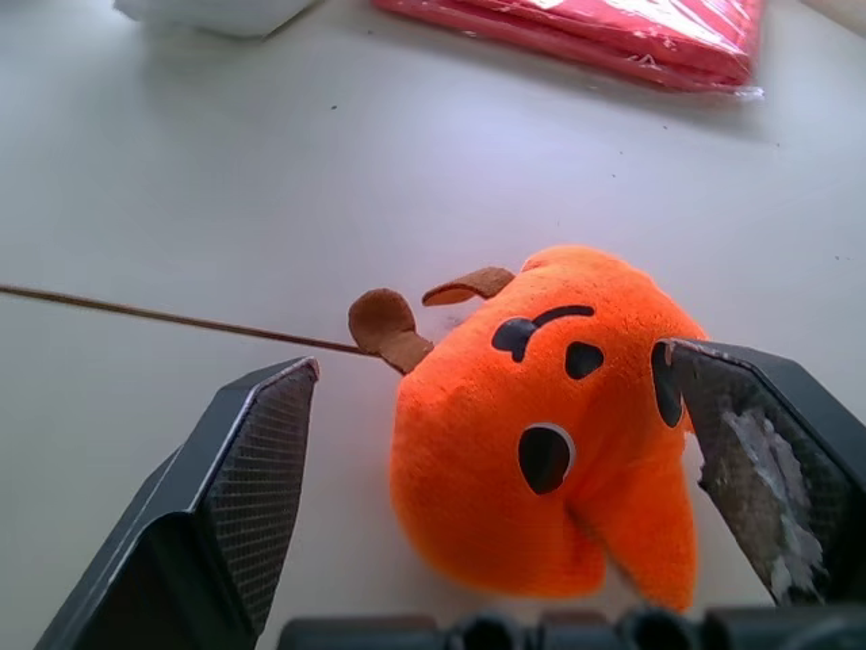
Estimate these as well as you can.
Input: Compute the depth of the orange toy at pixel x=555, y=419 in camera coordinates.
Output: 11.2 centimetres
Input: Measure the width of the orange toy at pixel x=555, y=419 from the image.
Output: 6.5 centimetres
